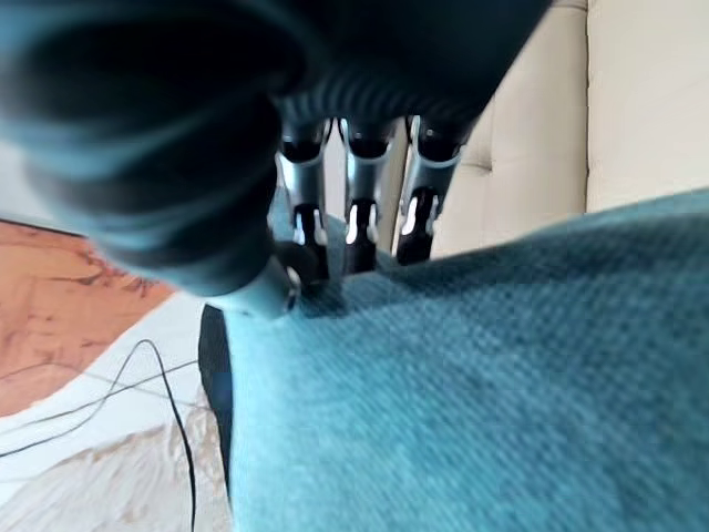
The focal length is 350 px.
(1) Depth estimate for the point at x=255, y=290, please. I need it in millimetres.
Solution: 90 mm
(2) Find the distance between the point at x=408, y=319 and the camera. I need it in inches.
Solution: 3.7 in
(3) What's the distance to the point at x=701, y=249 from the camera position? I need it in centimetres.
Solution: 6.7 cm
